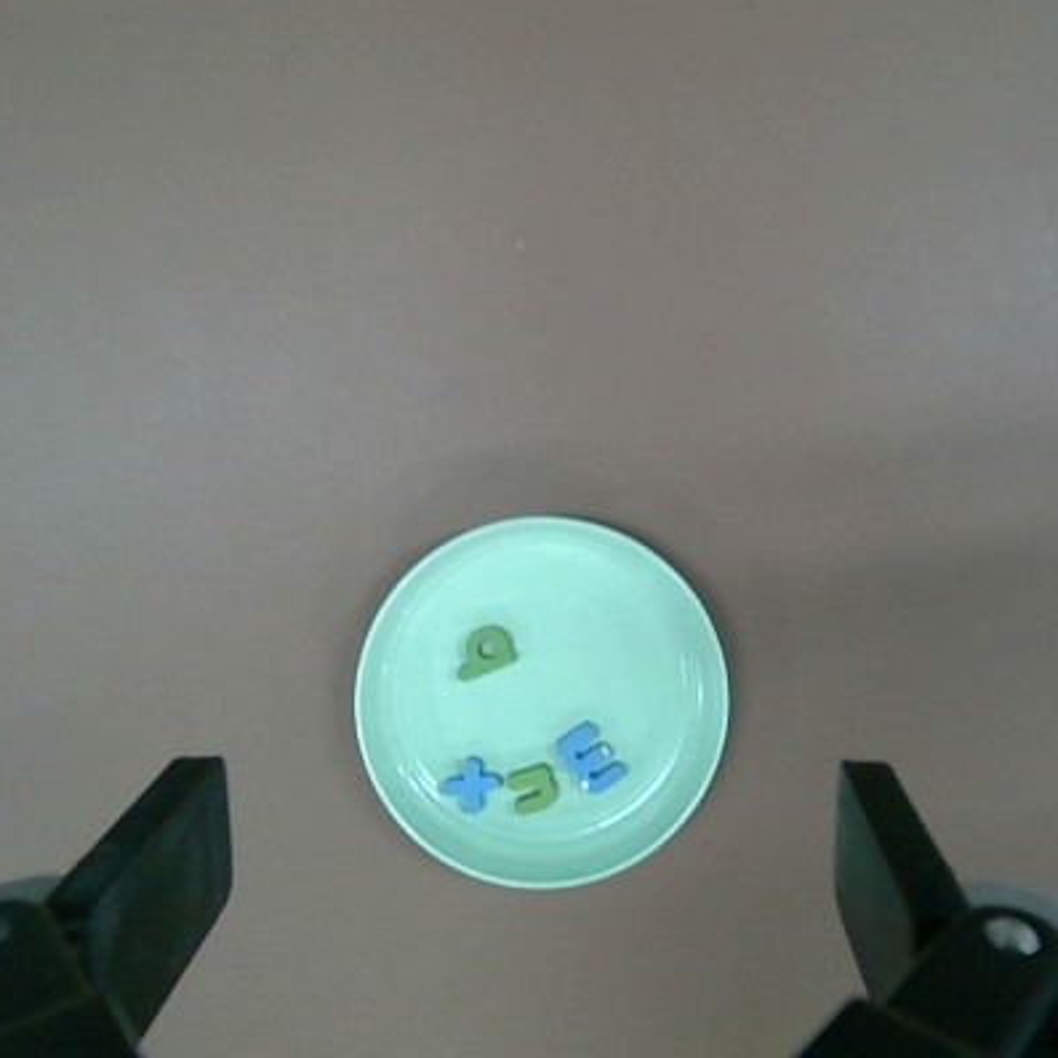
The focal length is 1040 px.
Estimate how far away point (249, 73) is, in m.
0.577
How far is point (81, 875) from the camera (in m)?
0.117
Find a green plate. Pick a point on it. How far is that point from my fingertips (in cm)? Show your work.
Where the fingertips would meet: pixel (532, 820), depth ~ 16.4 cm
Green plate: pixel (544, 696), depth ~ 57.6 cm
Forward = object depth - fingertip depth = 57.6 - 16.4 = 41.2 cm
Right of the fingertips ~ -1.9 cm
Down from the fingertips ~ 8.7 cm
Total distance = sqrt(forward**2 + right**2 + down**2) = sqrt(41.2**2 + (-1.9)**2 + 8.7**2) = 42.2 cm
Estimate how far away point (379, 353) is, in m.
0.579
